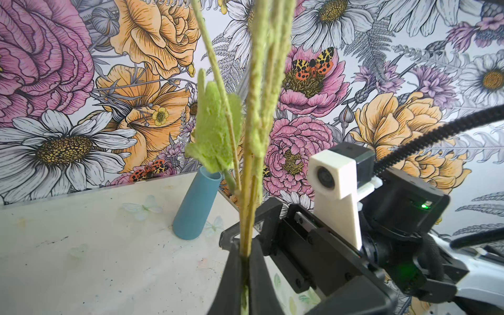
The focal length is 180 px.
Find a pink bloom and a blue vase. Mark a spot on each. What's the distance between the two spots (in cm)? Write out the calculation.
Pink bloom: at (302, 137), depth ≈ 72.6 cm
Blue vase: at (191, 217), depth ≈ 53.0 cm
Gap in the image plane ≈ 46.0 cm
Depth gap = 72.6 - 53.0 = 19.6 cm
Straight-line distance = sqrt(gap in the image plane^2 + depth gap^2) = sqrt(46.0^2 + 19.6^2) = 50.0 cm
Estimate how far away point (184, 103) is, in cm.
66.5
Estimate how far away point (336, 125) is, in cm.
65.8
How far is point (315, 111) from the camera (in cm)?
69.4
